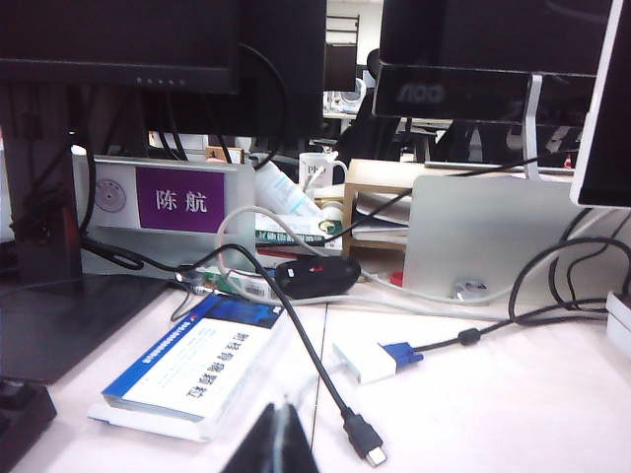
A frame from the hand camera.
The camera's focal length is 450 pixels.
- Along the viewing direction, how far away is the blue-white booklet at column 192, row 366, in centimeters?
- ~39.2 centimeters
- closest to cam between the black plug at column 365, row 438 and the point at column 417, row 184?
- the black plug at column 365, row 438
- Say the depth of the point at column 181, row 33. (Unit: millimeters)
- ~348 millimeters
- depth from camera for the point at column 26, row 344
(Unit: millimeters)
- ~435 millimeters
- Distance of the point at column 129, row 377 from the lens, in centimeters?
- ~37.3 centimeters
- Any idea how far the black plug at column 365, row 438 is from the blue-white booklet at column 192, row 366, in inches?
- ~6.3 inches
